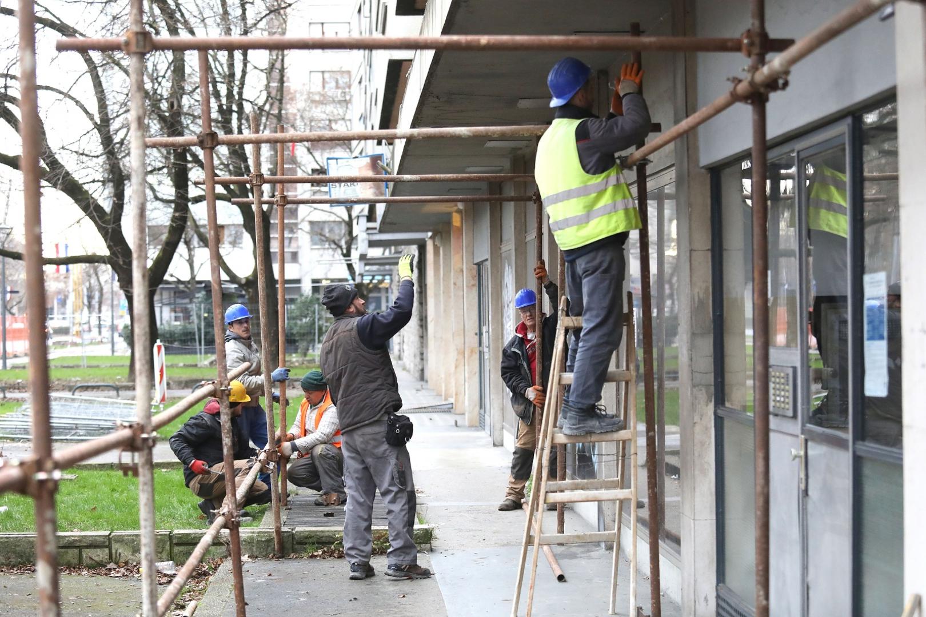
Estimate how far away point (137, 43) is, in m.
3.883
